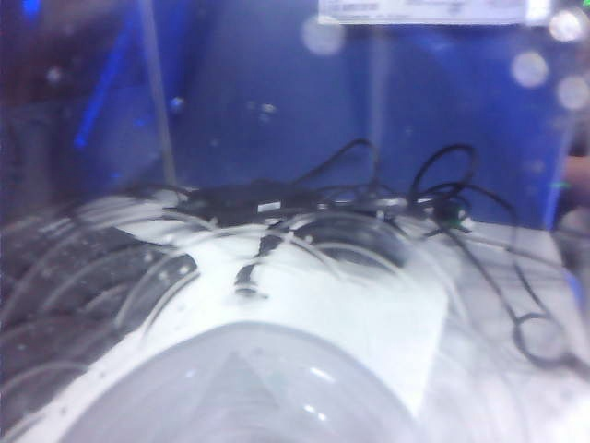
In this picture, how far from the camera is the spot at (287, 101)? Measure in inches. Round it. 24 inches.
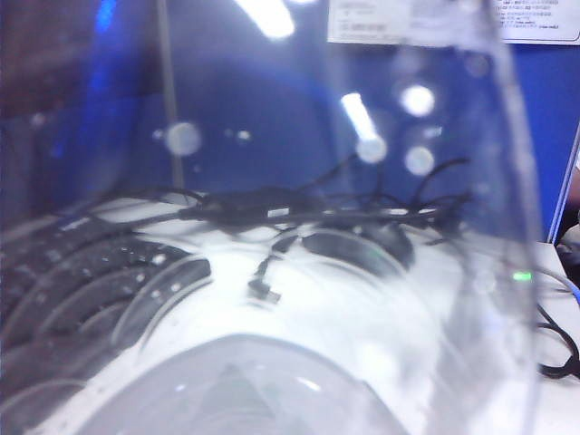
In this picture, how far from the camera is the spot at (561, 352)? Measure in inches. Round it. 13 inches.
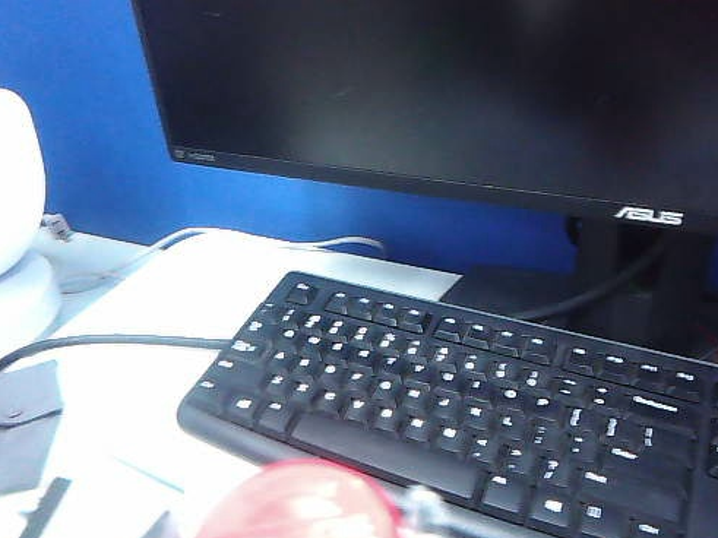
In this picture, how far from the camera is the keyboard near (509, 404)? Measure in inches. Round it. 15 inches.
